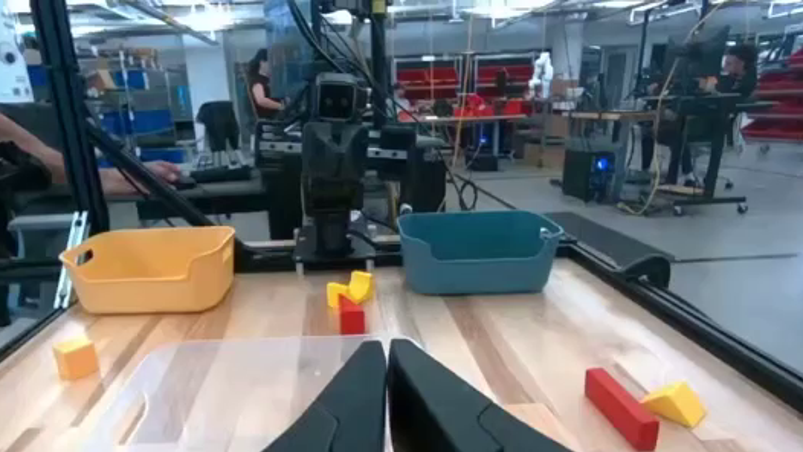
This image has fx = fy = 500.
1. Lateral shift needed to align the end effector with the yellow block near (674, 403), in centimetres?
Right by 25.2 cm
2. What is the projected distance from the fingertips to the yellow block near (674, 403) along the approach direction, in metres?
0.228 m
